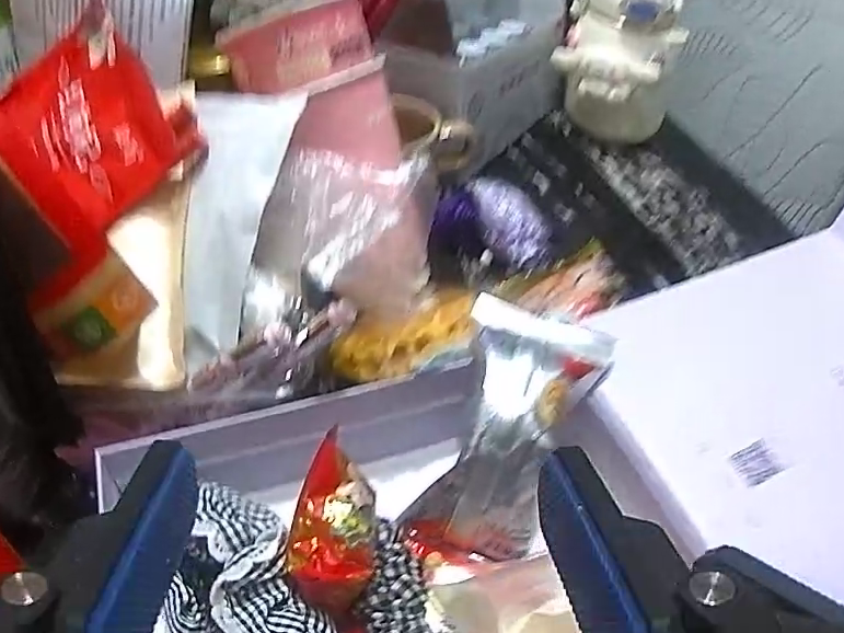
To reach the white box at <506, 89>, which is stationary, would the red pouch at <330, 553> move closer to the camera or farther from the camera? -> farther
Picture-wise, does getting the red pouch at <330, 553> to the white box at <506, 89> require moving it down or up? -> up
Is the red pouch at <330, 553> thinner than 5 cm in width? Yes or no? -> yes
Horizontal direction for moving the white box at <506, 89> to the red pouch at <330, 553>? (left/right) -> left
